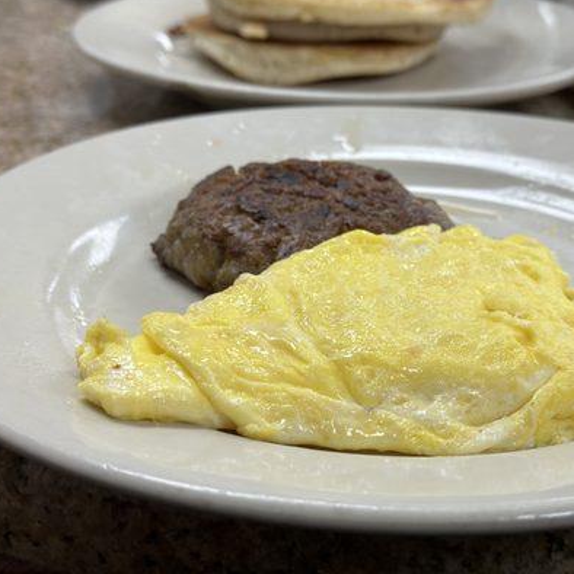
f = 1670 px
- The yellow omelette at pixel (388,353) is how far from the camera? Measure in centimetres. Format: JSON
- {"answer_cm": 51.7}
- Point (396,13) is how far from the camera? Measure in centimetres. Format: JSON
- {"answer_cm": 80.6}
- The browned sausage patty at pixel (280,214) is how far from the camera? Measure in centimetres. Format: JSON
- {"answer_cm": 60.8}
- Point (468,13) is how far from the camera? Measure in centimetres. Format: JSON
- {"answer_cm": 84.4}
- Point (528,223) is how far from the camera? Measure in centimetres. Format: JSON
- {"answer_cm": 66.5}
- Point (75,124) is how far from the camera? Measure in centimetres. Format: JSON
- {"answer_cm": 80.2}
